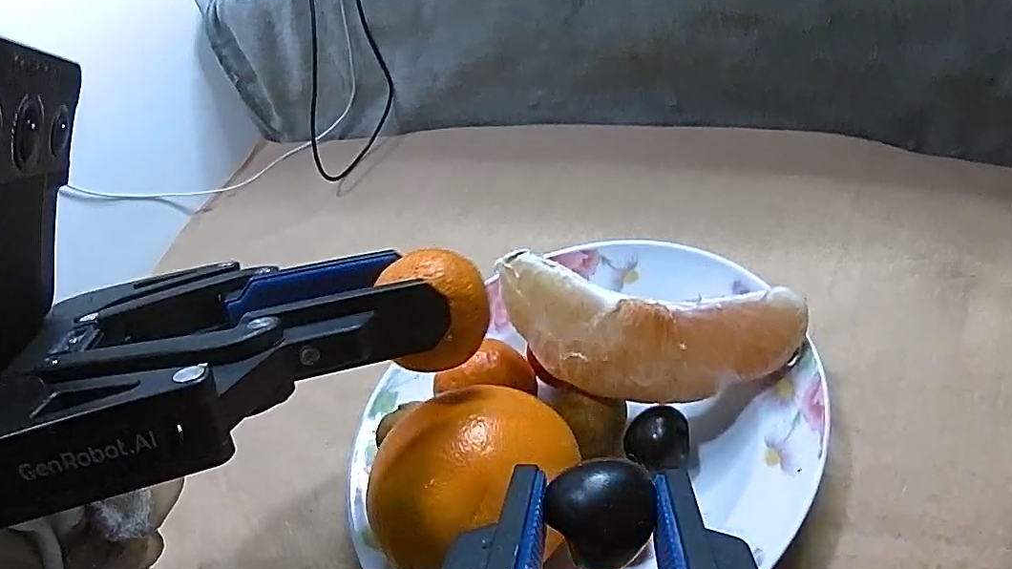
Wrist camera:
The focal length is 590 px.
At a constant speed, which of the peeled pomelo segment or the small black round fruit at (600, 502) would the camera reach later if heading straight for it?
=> the peeled pomelo segment
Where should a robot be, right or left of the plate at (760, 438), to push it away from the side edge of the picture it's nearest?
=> right
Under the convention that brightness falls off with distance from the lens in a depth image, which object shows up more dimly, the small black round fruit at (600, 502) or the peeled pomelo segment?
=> the peeled pomelo segment
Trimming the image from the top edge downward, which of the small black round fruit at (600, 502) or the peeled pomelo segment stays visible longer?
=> the small black round fruit
